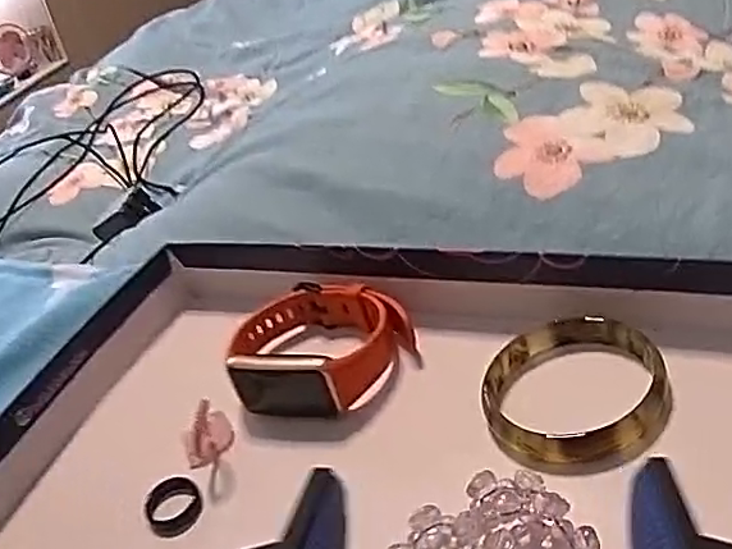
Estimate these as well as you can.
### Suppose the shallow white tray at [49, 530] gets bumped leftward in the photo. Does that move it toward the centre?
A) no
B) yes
A

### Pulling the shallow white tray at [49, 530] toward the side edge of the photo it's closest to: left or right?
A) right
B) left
B

